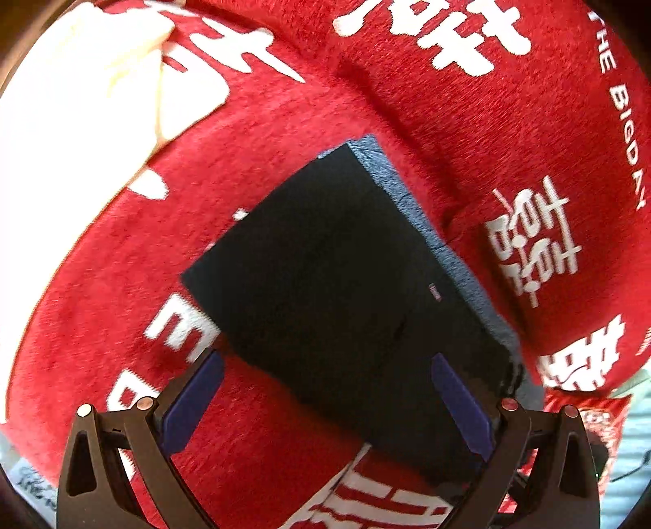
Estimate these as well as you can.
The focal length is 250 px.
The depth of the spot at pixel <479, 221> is 259 mm.
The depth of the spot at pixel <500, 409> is 59 mm.
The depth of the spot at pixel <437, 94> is 172 mm.
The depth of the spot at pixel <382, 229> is 184 mm.
